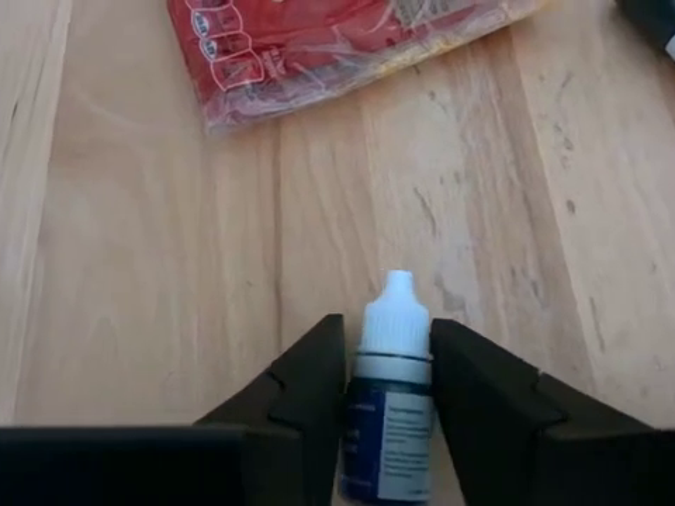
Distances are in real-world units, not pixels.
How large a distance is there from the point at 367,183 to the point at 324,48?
36 millimetres

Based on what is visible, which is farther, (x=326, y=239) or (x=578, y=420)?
(x=326, y=239)

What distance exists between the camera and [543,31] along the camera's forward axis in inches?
4.45

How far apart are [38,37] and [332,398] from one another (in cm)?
11.8

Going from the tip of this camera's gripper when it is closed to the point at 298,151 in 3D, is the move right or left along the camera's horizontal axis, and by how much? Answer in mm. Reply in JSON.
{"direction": "left", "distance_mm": 20}

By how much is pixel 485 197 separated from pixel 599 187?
2.6 cm

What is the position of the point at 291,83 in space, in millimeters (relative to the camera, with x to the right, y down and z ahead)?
(-11, -41, 110)

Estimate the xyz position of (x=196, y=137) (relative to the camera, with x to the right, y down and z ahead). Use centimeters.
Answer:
(-3.4, -2.8, 10.9)

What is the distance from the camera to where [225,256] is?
101 millimetres

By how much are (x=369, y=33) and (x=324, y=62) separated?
0.044ft

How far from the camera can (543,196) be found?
10.2cm

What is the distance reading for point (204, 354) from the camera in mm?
96

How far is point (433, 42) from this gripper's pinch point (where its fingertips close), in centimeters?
7.3

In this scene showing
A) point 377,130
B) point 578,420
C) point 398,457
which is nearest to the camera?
point 578,420

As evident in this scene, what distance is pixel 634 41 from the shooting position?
0.112 meters

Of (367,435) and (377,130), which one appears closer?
(367,435)

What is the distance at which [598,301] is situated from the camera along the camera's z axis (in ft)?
0.316

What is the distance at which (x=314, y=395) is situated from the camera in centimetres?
6.7

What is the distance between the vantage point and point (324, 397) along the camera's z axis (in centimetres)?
7.2

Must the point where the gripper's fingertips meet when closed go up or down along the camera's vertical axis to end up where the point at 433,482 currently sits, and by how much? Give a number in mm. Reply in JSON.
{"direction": "down", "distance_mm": 26}

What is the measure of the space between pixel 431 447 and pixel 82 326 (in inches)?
3.04

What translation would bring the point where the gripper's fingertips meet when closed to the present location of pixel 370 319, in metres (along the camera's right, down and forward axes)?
(-0.004, -0.006, -0.016)

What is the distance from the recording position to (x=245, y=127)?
109mm

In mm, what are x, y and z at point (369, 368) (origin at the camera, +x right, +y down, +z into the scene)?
(6, 23, 88)

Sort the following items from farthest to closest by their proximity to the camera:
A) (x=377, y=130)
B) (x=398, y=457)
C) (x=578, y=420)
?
(x=377, y=130), (x=398, y=457), (x=578, y=420)

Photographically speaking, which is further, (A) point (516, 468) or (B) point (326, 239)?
(B) point (326, 239)
